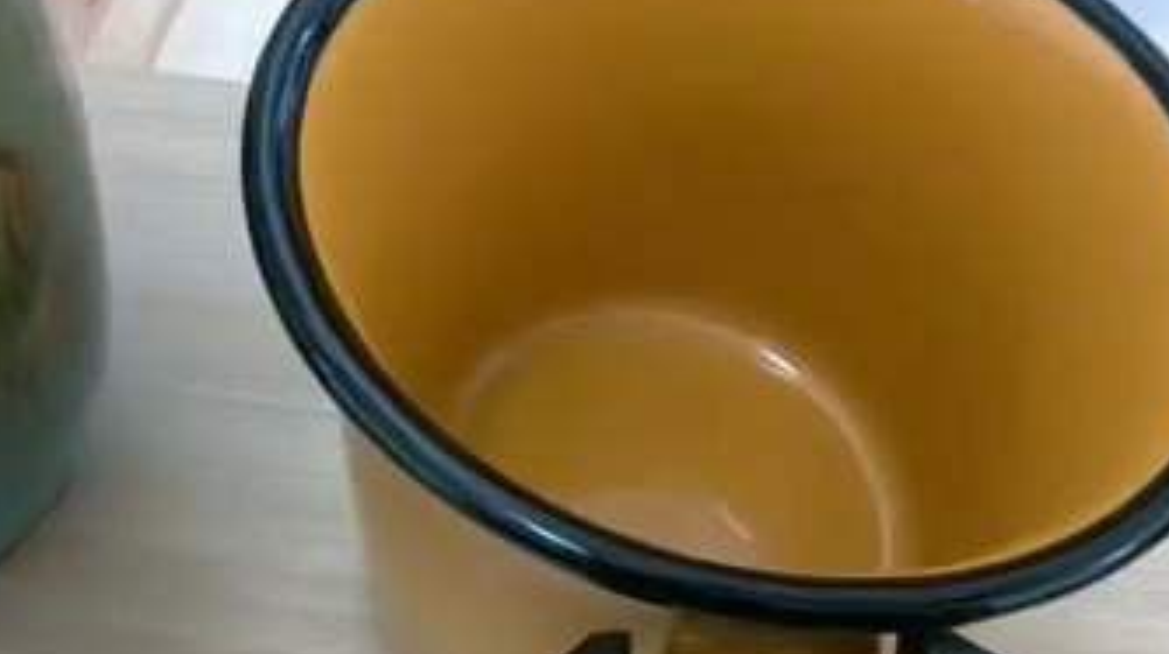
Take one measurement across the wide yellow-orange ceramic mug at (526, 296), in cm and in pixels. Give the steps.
True span ≈ 9.1 cm
Edges: (249, 116), (1006, 608)
Span in pixels = √((1006 − 249)² + (608 − 116)²) = 903 px
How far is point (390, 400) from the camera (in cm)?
10.5
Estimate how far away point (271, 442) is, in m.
0.206
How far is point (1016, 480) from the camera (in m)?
0.158
